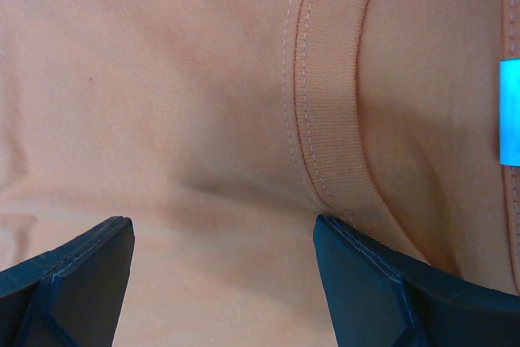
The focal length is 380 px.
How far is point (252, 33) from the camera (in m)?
0.131
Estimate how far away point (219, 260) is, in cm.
17.9
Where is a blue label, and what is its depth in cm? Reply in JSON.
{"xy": [518, 110], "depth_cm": 10.6}
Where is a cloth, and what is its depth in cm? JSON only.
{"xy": [159, 86], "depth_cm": 15.4}
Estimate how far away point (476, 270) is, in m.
0.122
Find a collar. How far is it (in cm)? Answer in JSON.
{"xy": [330, 134], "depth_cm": 13.3}
